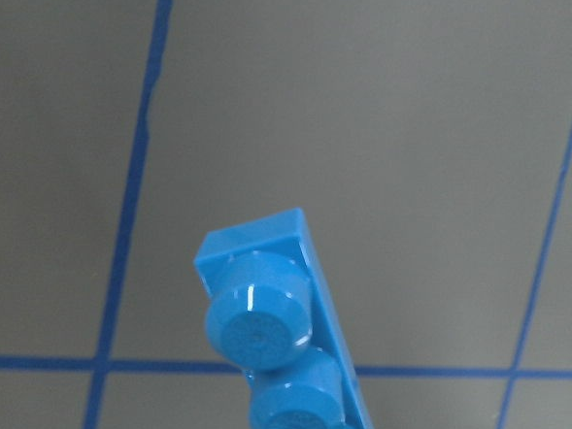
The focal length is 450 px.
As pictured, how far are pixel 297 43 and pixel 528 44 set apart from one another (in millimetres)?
239

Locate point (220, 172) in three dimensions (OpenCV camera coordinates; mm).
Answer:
(-50, -33, 348)

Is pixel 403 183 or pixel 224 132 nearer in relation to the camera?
pixel 224 132

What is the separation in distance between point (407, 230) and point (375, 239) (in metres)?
0.034

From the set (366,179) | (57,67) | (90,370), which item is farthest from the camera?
(366,179)

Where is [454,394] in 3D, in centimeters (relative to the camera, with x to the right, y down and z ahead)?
(16.9, 18.2, 45.1)

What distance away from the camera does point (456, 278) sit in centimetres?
43.4

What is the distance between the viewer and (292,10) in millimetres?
356

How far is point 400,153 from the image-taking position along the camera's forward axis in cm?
40.1

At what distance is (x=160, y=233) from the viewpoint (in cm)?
33.9

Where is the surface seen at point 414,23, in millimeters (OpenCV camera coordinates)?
(112, -167, 392)

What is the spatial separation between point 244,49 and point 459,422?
0.416 m

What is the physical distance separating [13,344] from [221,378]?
156mm

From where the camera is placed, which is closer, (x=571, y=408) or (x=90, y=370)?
(x=90, y=370)

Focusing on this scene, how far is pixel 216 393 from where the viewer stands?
374 mm

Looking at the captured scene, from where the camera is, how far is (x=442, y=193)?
1.368 feet

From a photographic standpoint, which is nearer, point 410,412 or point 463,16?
point 463,16

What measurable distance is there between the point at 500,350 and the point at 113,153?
0.419 m

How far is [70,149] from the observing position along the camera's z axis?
311mm

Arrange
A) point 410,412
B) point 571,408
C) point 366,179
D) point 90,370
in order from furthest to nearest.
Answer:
point 571,408 → point 410,412 → point 366,179 → point 90,370

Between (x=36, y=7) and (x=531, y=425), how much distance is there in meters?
0.611

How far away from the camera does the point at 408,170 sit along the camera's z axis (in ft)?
1.327

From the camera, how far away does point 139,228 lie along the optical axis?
33.4cm
